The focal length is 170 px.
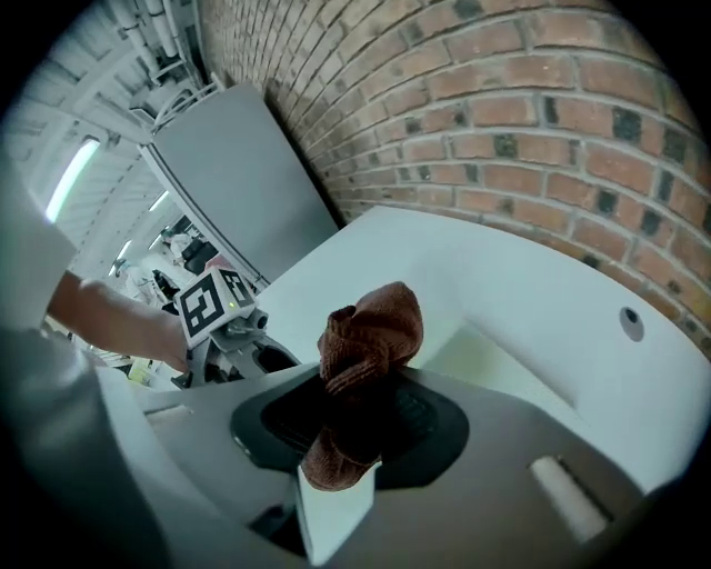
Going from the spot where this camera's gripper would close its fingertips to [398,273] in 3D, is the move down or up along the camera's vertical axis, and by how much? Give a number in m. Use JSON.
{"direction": "up", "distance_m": 0.068}

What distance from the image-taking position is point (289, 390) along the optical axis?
2.62 inches

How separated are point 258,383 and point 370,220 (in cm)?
55.0

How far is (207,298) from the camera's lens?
0.138m

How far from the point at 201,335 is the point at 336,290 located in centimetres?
27.6

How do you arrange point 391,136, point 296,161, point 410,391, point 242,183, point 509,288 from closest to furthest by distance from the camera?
1. point 410,391
2. point 509,288
3. point 391,136
4. point 242,183
5. point 296,161

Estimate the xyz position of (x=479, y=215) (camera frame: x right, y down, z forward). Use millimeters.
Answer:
(284, -150, 310)

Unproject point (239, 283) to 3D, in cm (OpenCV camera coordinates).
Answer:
(-14.5, 0.3, 18.9)

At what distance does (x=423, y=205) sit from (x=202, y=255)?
303.3 cm

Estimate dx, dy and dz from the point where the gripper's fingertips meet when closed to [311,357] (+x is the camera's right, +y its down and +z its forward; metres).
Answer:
(-0.068, 0.084, 0.177)

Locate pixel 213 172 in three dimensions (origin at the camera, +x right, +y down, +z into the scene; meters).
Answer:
(-0.580, -0.453, 0.500)

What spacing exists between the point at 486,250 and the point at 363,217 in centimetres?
42.2

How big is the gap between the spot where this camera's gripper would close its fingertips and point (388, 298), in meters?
0.052

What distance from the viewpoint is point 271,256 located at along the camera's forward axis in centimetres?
79.0

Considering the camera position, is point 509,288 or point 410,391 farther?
point 509,288

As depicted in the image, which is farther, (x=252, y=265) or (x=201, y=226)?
(x=252, y=265)

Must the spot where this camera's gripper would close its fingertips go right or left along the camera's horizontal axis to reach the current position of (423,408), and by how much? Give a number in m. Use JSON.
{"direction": "right", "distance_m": 0.039}

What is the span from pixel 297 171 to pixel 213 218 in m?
0.435

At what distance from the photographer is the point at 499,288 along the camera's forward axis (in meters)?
0.212

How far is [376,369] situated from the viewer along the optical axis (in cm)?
7.9

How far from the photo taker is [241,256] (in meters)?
0.707

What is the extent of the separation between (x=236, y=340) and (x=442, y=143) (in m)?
0.474

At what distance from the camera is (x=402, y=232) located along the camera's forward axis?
41.8cm

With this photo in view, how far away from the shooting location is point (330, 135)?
48.9 cm

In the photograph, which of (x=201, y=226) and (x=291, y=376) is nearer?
(x=291, y=376)

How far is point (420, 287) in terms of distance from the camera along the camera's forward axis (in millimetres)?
285

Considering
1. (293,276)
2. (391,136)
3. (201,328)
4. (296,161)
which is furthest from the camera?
(296,161)
